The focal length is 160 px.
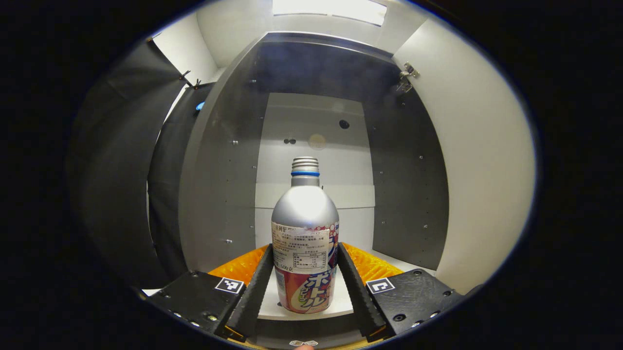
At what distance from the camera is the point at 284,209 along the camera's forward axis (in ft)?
0.385

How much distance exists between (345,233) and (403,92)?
45.5 centimetres

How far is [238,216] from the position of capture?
0.243m

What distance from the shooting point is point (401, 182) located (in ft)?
1.053

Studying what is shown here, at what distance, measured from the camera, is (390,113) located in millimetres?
349

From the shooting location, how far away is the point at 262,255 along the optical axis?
0.114 m

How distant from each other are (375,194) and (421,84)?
0.363 metres

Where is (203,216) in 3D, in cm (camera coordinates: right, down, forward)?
(-11.1, 4.8, 12.9)

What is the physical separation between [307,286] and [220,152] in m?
0.191

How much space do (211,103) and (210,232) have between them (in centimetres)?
16.5

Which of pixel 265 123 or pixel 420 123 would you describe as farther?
pixel 265 123

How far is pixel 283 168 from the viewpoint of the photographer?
0.417m

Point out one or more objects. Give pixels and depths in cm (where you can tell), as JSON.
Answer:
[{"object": "silver bottle", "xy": [305, 233], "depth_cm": 10.7}, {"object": "cabinet door", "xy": [486, 165]}]

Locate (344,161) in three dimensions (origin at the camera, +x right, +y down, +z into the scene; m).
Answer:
(0.101, -0.047, 0.452)

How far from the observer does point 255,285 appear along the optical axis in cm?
7.3

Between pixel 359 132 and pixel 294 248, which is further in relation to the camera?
pixel 359 132

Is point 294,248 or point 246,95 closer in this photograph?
point 294,248

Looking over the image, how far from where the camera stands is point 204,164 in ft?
0.438
